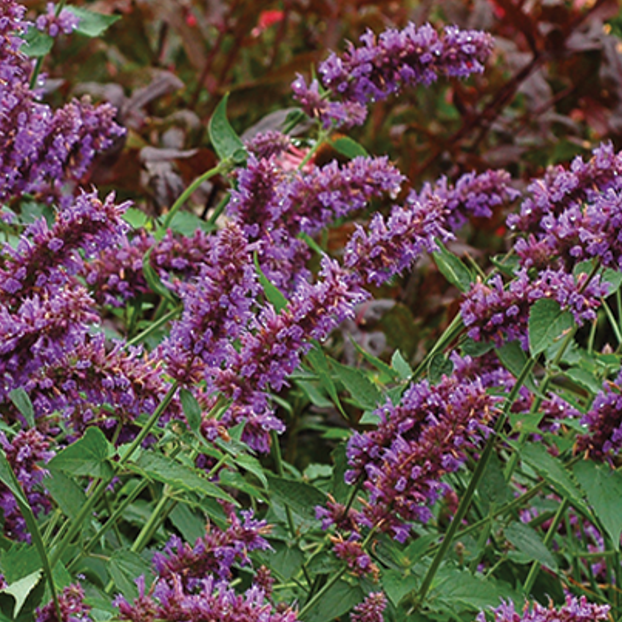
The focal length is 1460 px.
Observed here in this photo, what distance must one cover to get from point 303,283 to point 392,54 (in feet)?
1.36

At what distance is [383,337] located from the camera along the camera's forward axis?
9.67ft

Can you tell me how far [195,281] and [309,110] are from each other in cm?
48

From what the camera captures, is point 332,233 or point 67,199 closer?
point 67,199

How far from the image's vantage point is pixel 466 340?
1796 mm

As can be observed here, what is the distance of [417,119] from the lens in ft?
13.7

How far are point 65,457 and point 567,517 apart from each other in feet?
4.18

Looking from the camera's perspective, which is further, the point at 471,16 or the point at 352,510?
the point at 471,16

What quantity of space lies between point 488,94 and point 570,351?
98.3 inches

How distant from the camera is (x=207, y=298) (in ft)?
5.38

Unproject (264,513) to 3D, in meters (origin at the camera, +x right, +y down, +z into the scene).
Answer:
(-0.07, 0.31, 2.26)

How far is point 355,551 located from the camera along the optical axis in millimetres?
1708

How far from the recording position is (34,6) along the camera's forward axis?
433 centimetres

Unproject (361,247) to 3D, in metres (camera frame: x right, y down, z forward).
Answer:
(0.06, -0.08, 1.77)

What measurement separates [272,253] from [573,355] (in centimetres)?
44

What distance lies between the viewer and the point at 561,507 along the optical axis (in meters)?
2.18

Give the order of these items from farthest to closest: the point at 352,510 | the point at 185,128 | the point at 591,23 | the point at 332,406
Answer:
the point at 591,23, the point at 185,128, the point at 332,406, the point at 352,510

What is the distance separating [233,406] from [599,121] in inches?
101

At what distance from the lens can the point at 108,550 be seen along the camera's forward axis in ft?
6.11

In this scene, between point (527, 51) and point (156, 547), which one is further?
point (527, 51)

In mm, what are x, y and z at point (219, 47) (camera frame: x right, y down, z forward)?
(-266, -769, 4259)

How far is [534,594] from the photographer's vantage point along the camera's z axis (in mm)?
2796

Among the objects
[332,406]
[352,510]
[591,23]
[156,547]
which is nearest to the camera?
[352,510]
